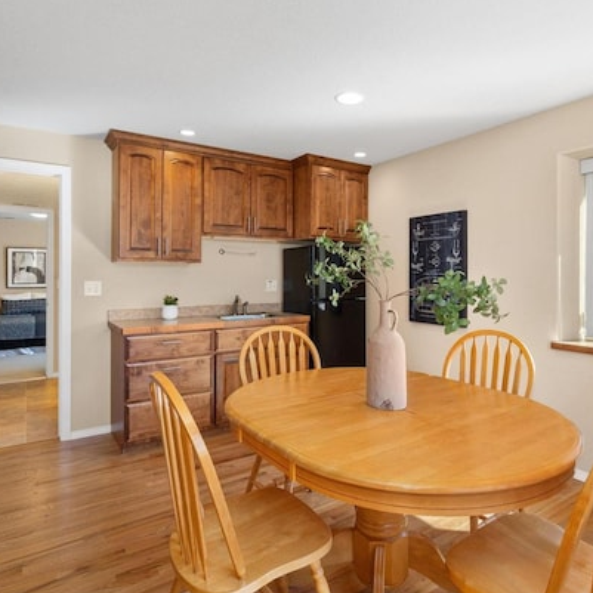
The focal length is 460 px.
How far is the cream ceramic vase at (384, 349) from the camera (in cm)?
165.1
